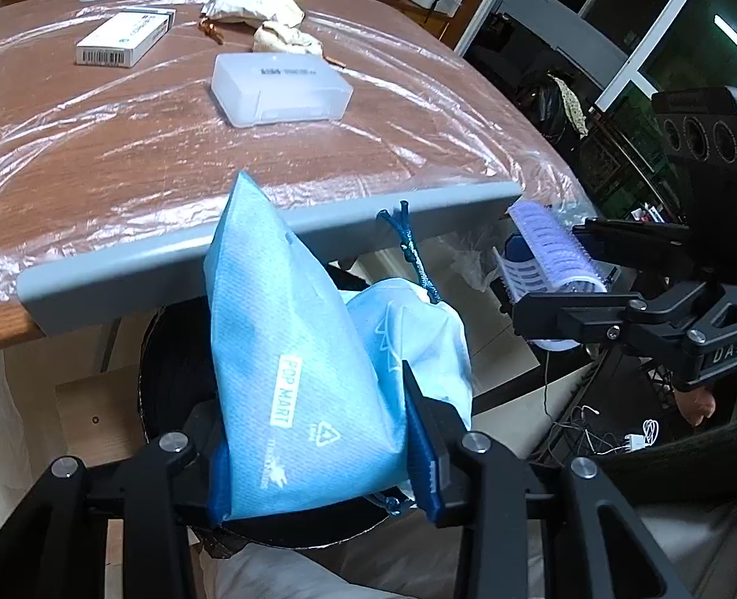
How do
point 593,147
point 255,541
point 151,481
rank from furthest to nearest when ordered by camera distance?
point 593,147 → point 255,541 → point 151,481

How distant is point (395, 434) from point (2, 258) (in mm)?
162

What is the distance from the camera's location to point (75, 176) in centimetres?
12.8

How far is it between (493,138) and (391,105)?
0.360ft

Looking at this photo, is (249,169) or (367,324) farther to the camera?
(249,169)

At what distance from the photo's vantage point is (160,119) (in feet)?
0.547

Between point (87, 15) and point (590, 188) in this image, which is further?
point (590, 188)

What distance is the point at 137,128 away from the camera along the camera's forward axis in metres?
0.157

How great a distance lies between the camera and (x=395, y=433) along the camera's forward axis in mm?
90

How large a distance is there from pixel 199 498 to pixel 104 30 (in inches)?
11.75

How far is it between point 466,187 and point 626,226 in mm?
102

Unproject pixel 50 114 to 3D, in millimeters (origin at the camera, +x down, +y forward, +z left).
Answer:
(-107, 136, 179)

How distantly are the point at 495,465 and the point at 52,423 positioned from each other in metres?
0.892

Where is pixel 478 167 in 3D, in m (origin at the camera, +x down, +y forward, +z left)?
(-0.100, 0.269, -0.087)

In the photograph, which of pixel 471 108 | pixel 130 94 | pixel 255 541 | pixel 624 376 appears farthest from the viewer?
pixel 624 376

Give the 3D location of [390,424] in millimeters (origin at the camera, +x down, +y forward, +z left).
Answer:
(32, 92, -6)

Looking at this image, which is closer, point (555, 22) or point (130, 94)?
point (130, 94)

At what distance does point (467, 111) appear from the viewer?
1.068ft

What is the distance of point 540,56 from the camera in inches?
98.88

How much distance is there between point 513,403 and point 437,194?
3.744ft

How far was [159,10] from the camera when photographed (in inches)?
8.08

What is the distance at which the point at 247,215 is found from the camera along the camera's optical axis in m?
0.081

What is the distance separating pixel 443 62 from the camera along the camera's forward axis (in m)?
0.392
